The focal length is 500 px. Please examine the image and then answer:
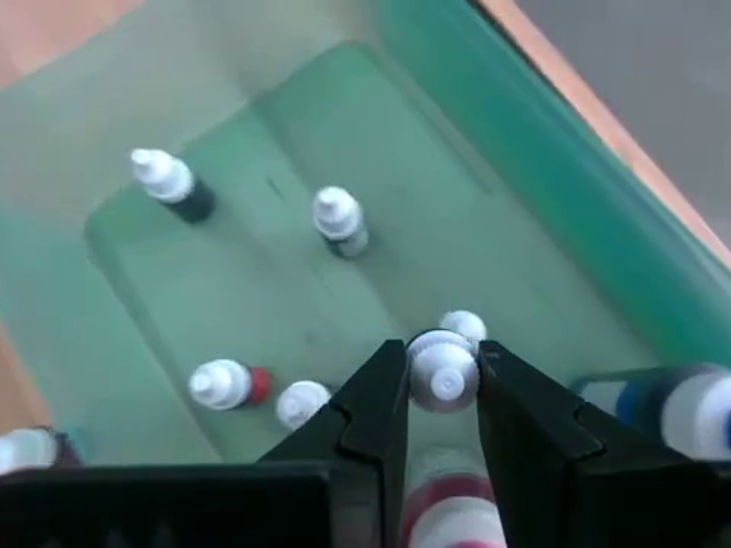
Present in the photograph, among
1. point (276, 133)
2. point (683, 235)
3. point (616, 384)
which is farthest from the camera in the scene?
point (276, 133)

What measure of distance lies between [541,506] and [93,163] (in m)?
0.25

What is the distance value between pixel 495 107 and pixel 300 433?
20.3cm

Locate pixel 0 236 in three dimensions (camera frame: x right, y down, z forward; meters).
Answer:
(-0.170, -0.017, 0.238)

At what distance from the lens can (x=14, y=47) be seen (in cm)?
26.3

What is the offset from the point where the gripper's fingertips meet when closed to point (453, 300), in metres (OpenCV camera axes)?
(0.021, -0.007, 0.103)

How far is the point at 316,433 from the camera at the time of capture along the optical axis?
66 mm

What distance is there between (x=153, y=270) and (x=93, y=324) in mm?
35

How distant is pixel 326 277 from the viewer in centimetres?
21.9

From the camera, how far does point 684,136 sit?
3.484 feet

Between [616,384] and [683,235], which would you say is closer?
[616,384]

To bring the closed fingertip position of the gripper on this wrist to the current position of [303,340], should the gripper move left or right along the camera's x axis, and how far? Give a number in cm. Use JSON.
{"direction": "left", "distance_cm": 4.3}

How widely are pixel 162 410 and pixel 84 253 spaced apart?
82 millimetres

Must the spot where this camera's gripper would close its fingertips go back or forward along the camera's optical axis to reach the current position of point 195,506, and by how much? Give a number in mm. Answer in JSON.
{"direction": "back", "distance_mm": 73}

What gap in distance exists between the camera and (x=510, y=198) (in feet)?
0.72

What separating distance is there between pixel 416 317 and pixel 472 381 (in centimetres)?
11.6

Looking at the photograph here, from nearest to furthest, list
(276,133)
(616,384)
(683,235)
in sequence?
(616,384) → (683,235) → (276,133)

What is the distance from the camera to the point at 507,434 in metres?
0.08

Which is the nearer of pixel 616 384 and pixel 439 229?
pixel 616 384

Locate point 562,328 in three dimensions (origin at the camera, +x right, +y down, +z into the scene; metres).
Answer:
(0.084, 0.023, 0.204)

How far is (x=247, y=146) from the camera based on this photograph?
0.24 meters

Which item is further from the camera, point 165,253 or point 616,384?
point 165,253

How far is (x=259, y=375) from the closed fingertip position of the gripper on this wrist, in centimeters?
11.1

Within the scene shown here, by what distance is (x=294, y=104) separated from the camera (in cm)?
24.1

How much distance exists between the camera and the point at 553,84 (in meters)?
0.22

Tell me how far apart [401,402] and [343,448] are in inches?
0.77

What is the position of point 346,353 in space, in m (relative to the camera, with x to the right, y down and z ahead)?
(-0.008, 0.034, 0.210)
